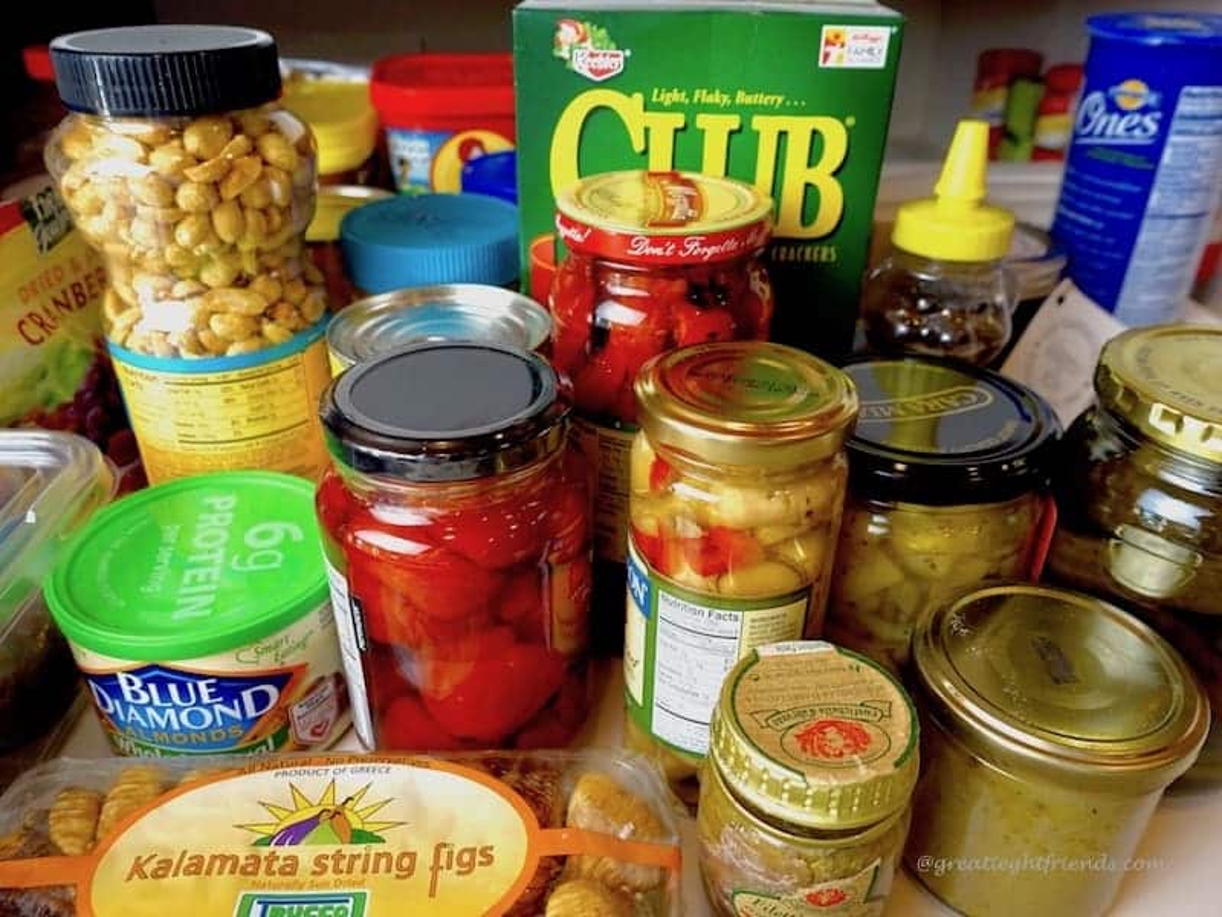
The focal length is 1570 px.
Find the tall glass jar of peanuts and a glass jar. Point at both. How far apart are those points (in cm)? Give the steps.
Tall glass jar of peanuts: pixel (199, 240), depth: about 55.1 cm
Glass jar: pixel (645, 314), depth: about 51.6 cm
Gap in the image plane: about 15.8 cm
Depth gap = 55.1 - 51.6 = 3.5 cm
Distance = sqrt(gap in the image plane^2 + depth gap^2) = sqrt(15.8^2 + 3.5^2) = 16.2 cm
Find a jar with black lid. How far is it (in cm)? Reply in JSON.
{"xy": [935, 495], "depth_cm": 49.6}
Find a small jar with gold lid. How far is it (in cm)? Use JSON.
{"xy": [724, 529], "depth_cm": 47.0}
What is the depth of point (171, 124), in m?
0.536
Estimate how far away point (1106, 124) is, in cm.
66.8
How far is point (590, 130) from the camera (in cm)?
57.5
